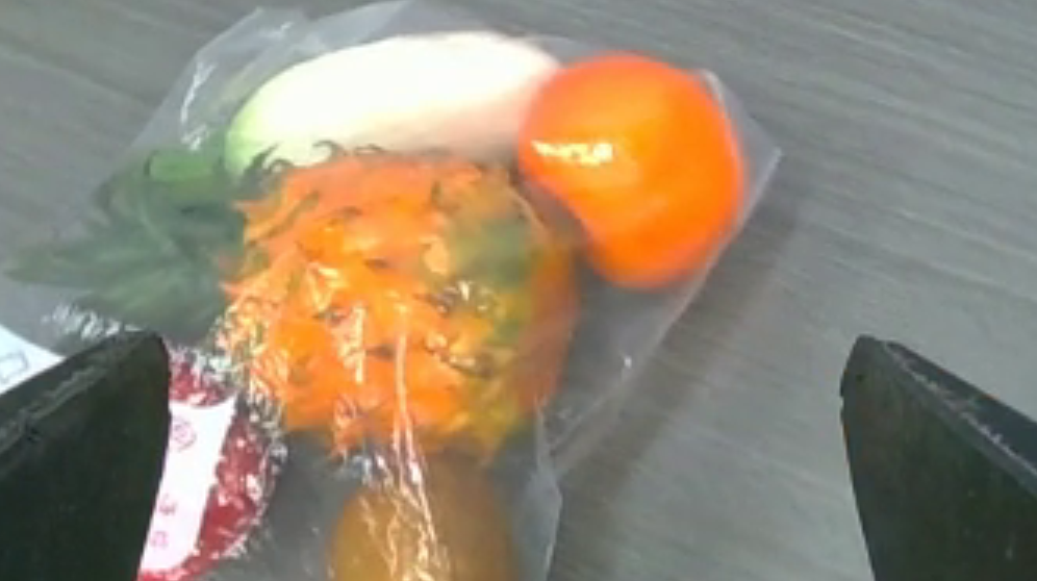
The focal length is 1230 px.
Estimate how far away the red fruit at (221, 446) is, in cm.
35.7
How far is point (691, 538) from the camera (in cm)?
39.2
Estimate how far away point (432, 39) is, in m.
0.427
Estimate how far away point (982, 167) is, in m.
0.424
